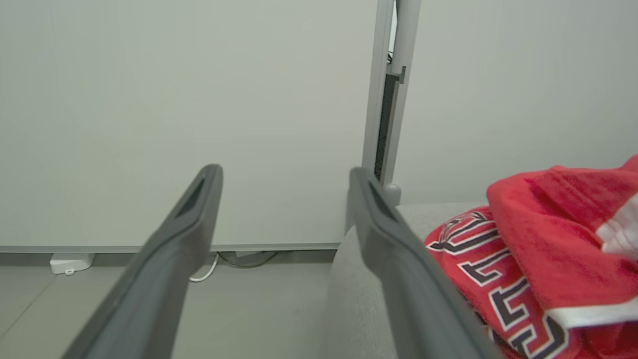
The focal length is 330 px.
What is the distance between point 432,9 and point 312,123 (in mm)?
306

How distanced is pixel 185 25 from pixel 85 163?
14.75 inches

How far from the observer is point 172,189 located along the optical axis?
70.2 cm

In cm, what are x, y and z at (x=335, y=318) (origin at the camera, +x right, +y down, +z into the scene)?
(2.0, 17.3, 41.7)

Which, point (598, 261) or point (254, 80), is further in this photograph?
point (254, 80)

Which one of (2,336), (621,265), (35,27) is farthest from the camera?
(2,336)

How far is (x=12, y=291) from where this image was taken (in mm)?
702

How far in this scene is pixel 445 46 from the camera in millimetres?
625

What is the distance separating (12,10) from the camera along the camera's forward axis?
501mm

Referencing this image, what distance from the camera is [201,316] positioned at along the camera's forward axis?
0.697 metres

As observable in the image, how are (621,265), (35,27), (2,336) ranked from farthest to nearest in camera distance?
(2,336)
(35,27)
(621,265)

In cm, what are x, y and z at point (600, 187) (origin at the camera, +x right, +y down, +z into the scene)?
(19.8, 0.6, 24.0)

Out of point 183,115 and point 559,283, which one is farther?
point 183,115

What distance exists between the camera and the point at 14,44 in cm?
52.7

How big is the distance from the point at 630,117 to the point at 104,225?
1.214m

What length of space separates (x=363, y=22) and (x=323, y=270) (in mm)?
586

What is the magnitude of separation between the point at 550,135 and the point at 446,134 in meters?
0.232

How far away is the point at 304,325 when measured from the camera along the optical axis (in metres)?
0.699

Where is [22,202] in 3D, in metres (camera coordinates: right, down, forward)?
(-0.683, 0.055, 0.676)

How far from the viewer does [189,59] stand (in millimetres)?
582

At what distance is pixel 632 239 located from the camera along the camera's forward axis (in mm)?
211

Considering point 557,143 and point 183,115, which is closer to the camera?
point 183,115

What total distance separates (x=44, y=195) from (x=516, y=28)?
105.0 centimetres
